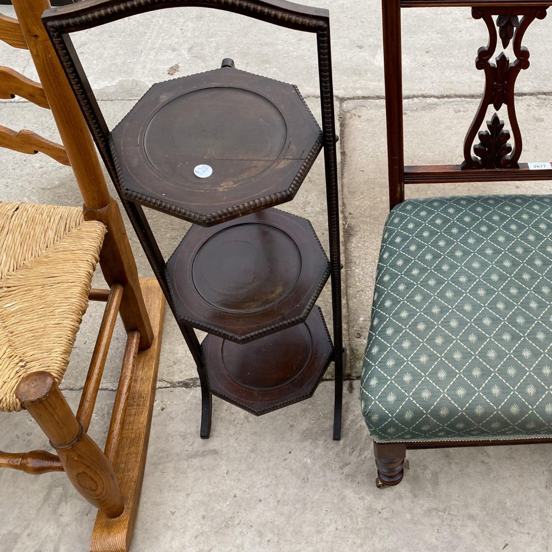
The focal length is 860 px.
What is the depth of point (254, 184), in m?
1.10
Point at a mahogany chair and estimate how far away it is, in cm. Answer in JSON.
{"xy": [509, 268], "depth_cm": 130.3}
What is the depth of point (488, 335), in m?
1.23
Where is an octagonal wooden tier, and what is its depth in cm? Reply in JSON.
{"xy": [219, 141], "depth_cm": 115.3}
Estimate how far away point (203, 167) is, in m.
1.12
